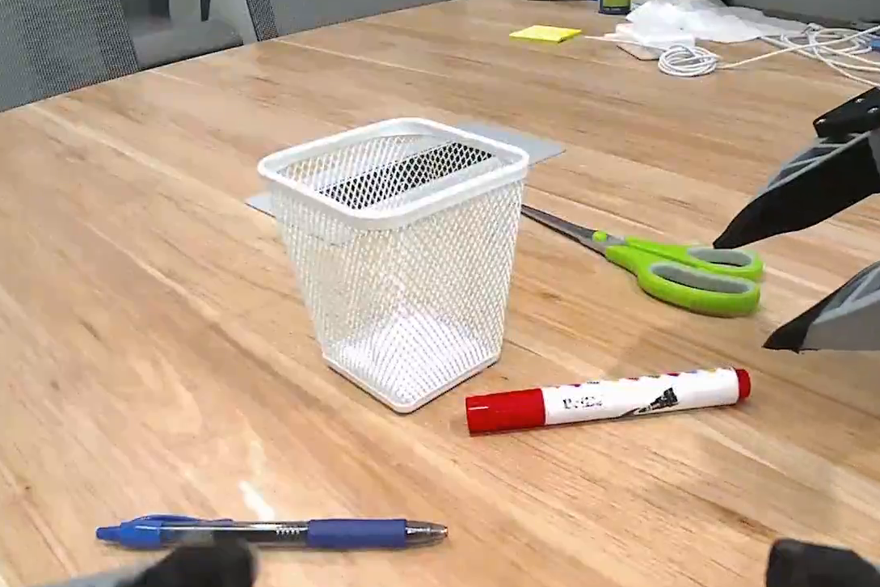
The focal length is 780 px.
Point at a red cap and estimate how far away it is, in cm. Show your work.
Position in the image: (503, 410)
Edges: (465, 416), (544, 405)
Apparent span = sqrt((544 - 465)**2 + (416 - 405)**2) = 80 px
Real span ~ 3.6 cm
Distance = focal length * real span / apparent span = 780 * 3.6 / 80 = 35.1 cm
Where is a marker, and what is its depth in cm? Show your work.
Position in the image: (712, 387)
Edges: (465, 415), (749, 382)
Apparent span = sqrt((749 - 465)**2 + (415 - 382)**2) = 286 px
Real span ~ 13.5 cm
Distance = focal length * real span / apparent span = 780 * 13.5 / 286 = 36.8 cm
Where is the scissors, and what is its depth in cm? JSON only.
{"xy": [712, 281], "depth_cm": 46.1}
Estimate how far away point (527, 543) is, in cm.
30.7
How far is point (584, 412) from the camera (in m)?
0.359
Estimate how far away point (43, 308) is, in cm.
46.4
